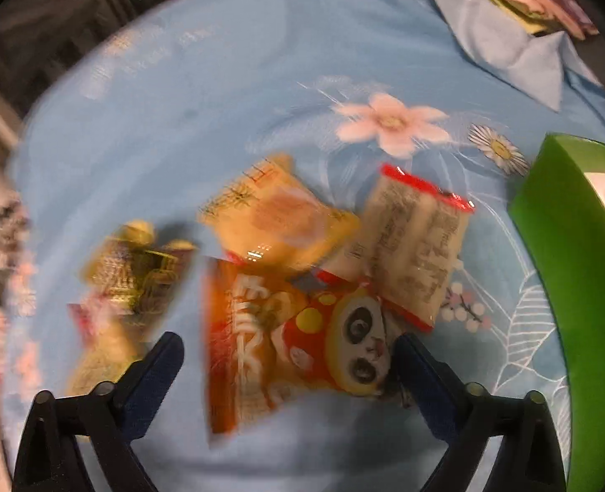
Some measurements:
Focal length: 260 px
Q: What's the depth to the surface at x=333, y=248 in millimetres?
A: 146 mm
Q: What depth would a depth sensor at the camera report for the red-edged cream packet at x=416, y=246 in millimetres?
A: 132 mm
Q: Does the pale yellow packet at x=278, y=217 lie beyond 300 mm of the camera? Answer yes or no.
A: No
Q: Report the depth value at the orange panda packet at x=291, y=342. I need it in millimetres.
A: 93 mm
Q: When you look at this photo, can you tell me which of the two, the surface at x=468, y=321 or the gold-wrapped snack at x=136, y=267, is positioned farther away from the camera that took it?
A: The gold-wrapped snack at x=136, y=267
